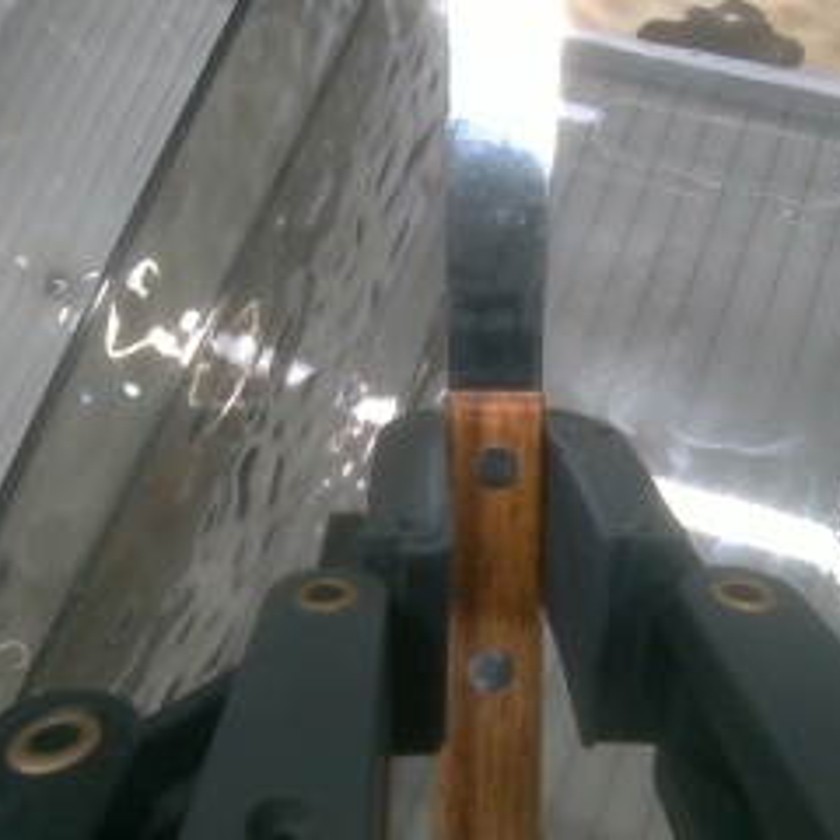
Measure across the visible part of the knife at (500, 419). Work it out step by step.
Physical span ≈ 1.0 cm
Opposite edges: (449, 419), (540, 420)
Apparent span = √((540 − 449)² + (420 − 419)²) = 91 px
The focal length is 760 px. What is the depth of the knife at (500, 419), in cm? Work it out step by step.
Distance = focal length × physical span ÷ apparent span = 760 × 1.0 ÷ 91 = 8.4 cm
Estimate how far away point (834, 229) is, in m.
0.203
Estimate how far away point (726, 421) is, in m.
0.193
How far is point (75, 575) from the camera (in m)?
0.141
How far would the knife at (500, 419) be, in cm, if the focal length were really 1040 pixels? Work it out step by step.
Distance = focal length × physical span ÷ apparent span = 1040 × 1.0 ÷ 91 = 11.4 cm
